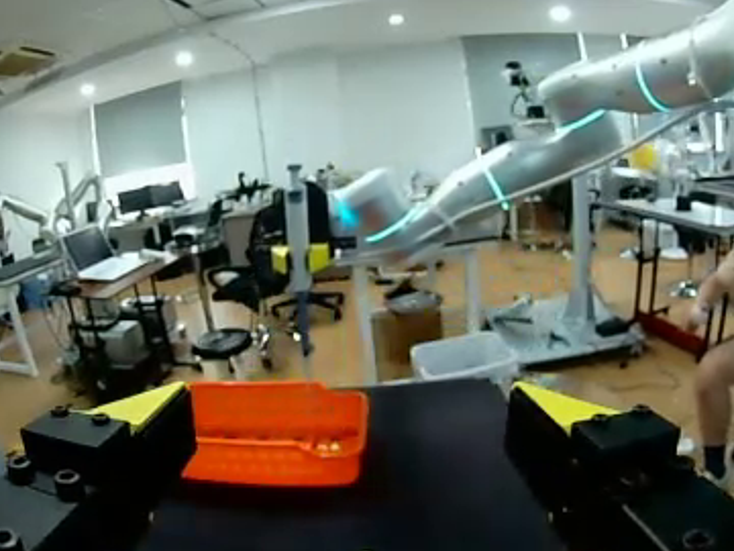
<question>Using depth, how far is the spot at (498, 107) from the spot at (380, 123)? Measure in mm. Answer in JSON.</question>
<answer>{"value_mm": 1513}</answer>
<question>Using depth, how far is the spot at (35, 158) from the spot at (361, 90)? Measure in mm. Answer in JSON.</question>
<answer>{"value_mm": 4361}</answer>
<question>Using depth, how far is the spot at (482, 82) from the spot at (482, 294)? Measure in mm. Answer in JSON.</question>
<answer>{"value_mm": 3028}</answer>
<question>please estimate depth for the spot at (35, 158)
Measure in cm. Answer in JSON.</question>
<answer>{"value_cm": 424.0}</answer>
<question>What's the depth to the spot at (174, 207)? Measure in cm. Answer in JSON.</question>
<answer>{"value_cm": 526.7}</answer>
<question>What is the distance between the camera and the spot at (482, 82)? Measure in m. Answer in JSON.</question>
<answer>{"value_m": 4.851}</answer>
